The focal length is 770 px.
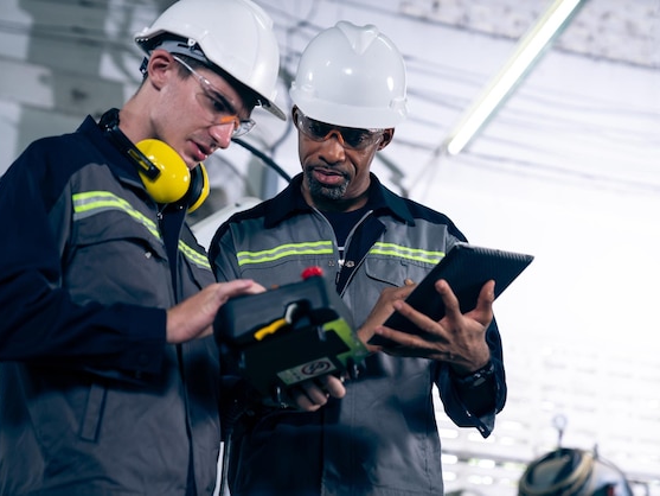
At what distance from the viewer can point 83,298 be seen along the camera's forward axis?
1307mm

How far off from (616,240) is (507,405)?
103 cm

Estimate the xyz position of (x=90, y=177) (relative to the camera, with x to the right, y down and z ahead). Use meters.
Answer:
(-0.43, -0.13, 1.39)

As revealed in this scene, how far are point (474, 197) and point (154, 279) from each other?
2.47m

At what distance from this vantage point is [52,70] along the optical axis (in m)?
3.29

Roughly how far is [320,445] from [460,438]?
1596 mm

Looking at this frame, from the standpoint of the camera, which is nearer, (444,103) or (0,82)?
(0,82)

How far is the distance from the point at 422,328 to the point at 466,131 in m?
2.05

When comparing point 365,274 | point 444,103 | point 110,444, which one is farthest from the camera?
point 444,103

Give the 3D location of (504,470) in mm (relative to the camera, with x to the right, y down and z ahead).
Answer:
(737, 940, 3271)

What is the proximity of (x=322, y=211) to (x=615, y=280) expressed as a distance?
6.89ft

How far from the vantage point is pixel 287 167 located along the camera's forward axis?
11.2 ft

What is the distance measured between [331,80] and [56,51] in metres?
1.70

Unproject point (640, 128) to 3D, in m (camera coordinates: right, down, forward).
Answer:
(1.62, -0.62, 4.02)

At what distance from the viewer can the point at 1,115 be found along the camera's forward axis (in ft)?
10.4

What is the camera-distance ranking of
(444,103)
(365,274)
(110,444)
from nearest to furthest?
(110,444) → (365,274) → (444,103)

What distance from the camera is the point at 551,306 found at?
3.54 m

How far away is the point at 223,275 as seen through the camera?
75.5 inches

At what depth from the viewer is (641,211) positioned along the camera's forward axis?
12.7 feet

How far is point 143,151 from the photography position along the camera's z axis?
60.4 inches

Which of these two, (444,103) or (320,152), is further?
(444,103)

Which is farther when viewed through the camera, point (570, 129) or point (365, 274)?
point (570, 129)

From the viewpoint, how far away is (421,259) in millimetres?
1978
